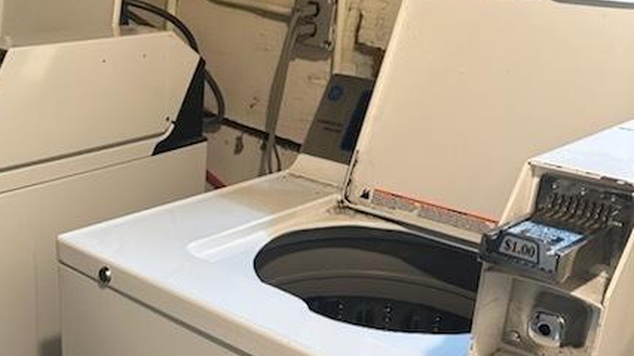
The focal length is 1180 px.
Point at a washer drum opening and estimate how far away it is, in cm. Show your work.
Position in the image: (376, 278)
Opposite edges: (254, 260), (474, 295)
Size in the image = √((474 − 254)² + (295 − 260)²) = 223 px
True size ≈ 42.0 cm
Depth = focal length × true size / size in the image = 1180 × 42.0 / 223 = 222.2 cm
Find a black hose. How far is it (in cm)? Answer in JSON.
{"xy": [192, 45], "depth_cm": 295.4}
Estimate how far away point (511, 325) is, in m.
1.721
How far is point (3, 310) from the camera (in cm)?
248.5
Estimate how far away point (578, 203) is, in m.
1.683
